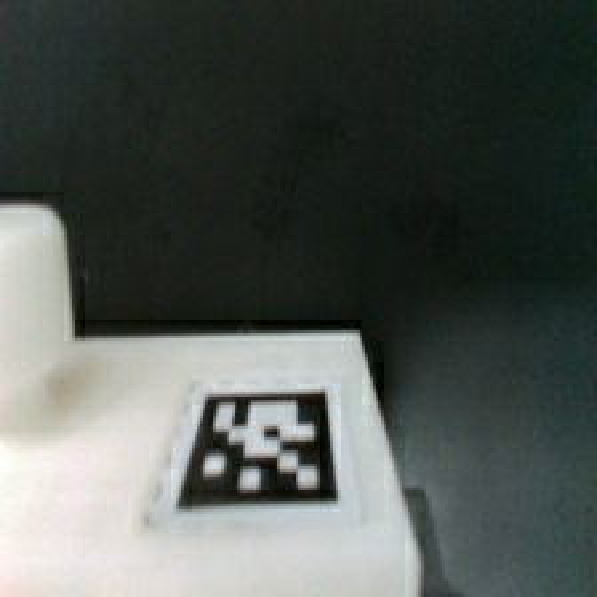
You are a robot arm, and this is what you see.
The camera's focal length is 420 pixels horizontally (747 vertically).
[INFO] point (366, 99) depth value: 8.6 centimeters
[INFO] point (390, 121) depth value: 8.7 centimeters
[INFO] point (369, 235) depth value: 9.0 centimeters
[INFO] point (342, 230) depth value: 9.0 centimeters
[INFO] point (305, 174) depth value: 8.8 centimeters
